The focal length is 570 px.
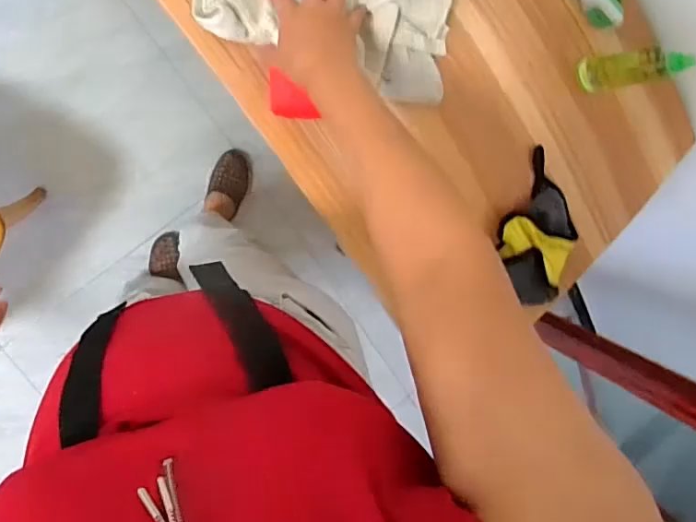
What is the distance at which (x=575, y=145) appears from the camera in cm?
74.4

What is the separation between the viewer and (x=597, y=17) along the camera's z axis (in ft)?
2.278

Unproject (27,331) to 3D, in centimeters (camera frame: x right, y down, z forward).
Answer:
(-79.8, 19.9, 126.8)

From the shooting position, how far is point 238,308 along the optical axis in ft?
1.395

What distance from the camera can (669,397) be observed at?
0.870m

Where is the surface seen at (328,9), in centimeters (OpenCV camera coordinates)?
(-1.1, -25.3, 53.9)

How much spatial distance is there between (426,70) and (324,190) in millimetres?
187

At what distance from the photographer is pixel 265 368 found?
376 mm

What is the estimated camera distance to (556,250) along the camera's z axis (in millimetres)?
740

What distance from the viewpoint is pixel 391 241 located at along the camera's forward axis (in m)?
0.413

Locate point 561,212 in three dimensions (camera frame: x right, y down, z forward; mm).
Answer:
(290, -57, 724)

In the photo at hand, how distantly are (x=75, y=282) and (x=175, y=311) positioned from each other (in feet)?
3.356

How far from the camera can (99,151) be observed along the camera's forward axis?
1.220m

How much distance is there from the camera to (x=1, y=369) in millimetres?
1226
